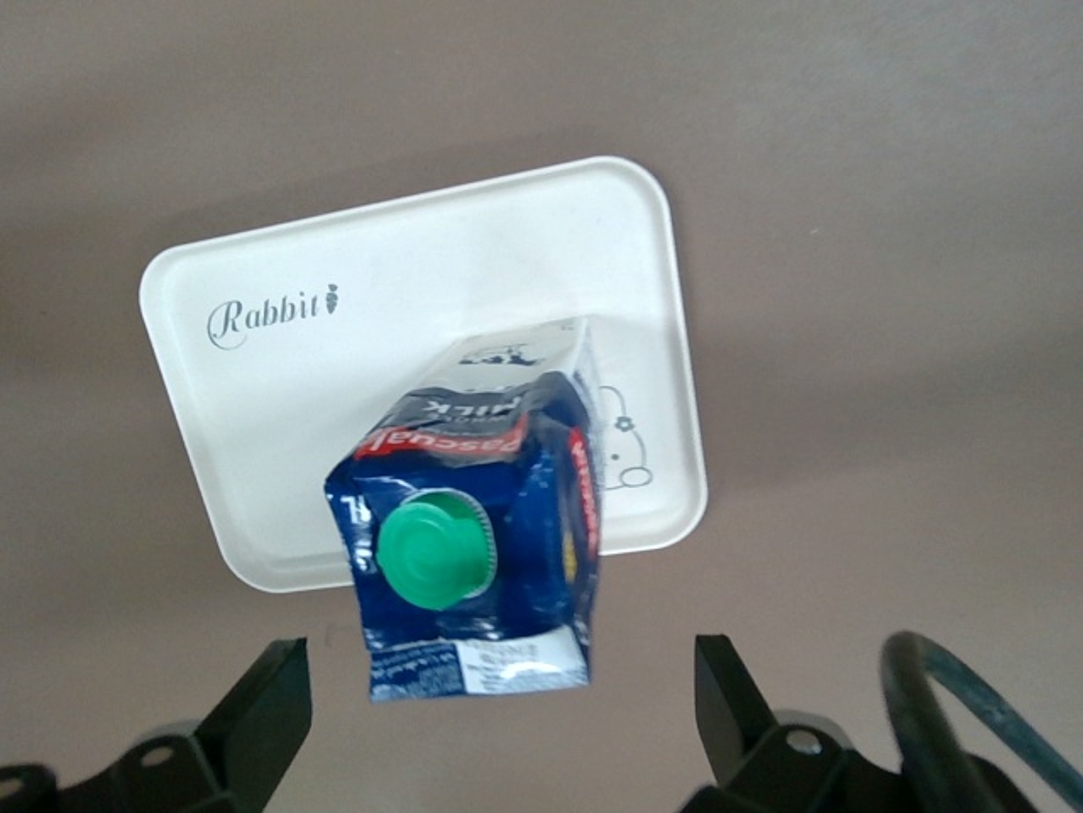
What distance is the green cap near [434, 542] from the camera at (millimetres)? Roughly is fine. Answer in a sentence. The green cap near [434, 542] is at a depth of 165 millimetres.
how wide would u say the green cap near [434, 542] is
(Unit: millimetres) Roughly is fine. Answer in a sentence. The width of the green cap near [434, 542] is 30 millimetres.
